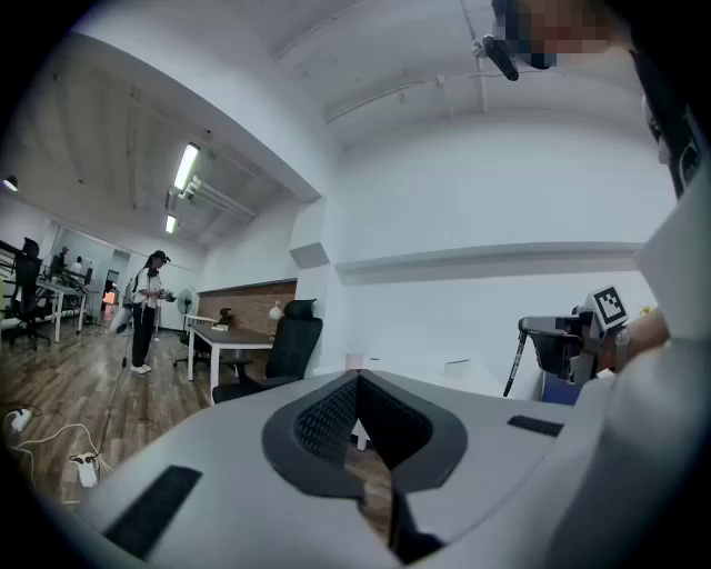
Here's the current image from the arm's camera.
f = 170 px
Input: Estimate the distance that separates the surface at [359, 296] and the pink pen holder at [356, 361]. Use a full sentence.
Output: In the real scene, the surface at [359, 296] and the pink pen holder at [356, 361] are separated by 75 centimeters, point to point.
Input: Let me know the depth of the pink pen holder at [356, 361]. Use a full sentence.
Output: The camera sees the pink pen holder at [356, 361] at a depth of 72 centimeters.
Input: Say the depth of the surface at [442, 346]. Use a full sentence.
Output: The camera sees the surface at [442, 346] at a depth of 100 centimeters.
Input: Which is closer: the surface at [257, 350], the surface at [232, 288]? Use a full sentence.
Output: Of the surface at [257, 350] and the surface at [232, 288], nearest the camera position is the surface at [257, 350].
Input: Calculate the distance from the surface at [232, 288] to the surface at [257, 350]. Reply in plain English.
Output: Straight-line distance, the surface at [232, 288] to the surface at [257, 350]: 146 centimeters.
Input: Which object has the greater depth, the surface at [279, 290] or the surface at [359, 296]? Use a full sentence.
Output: Of the surface at [279, 290] and the surface at [359, 296], the one with the larger depth is the surface at [279, 290].
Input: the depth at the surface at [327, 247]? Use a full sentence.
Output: The distance between the camera and the surface at [327, 247] comes out to 140 centimeters.
